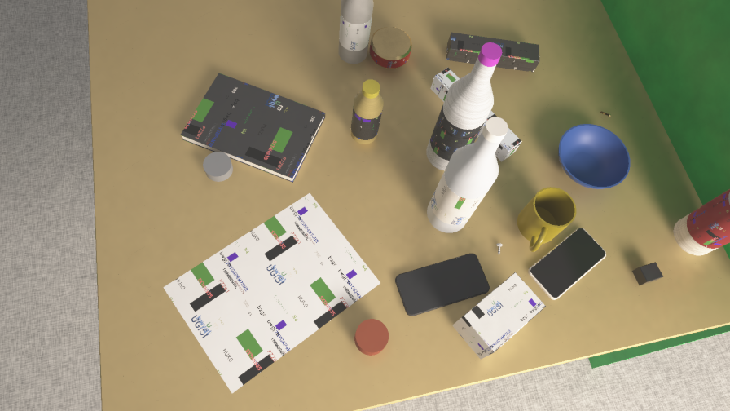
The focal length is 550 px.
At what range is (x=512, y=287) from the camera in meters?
0.877

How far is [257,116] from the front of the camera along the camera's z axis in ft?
3.386

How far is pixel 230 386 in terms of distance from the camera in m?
0.852

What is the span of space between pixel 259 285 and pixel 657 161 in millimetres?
809

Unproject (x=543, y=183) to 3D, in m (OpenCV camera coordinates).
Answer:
(0.341, -0.043, 1.045)

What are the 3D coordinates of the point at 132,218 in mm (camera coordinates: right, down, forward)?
(-405, 22, 949)

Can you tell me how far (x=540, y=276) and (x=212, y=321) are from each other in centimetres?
56.6

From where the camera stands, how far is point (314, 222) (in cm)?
97.4

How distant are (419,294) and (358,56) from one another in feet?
1.627

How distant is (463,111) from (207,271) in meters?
0.500

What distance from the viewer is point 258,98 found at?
1048mm

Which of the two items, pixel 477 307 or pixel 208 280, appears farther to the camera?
pixel 208 280

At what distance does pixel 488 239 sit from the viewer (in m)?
0.989

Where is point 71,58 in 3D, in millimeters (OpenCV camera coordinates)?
(-986, -494, 1831)

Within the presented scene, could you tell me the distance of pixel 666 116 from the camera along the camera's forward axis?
1108mm

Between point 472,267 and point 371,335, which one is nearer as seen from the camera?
point 371,335

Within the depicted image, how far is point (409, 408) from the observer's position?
4.844ft

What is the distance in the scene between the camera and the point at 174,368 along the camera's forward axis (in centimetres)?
85.7

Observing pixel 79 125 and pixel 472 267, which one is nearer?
pixel 472 267

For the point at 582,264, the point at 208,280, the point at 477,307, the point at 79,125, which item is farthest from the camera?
the point at 79,125

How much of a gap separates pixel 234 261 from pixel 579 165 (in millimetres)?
678

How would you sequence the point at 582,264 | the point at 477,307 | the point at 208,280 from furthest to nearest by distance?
the point at 582,264
the point at 208,280
the point at 477,307

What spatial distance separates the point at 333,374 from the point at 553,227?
17.29 inches
